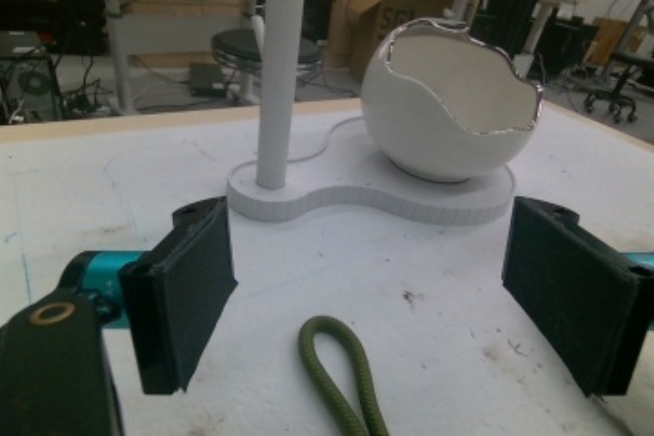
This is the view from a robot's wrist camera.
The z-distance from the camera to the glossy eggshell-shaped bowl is 25.5 cm.
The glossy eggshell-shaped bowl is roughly 12.4 cm across.
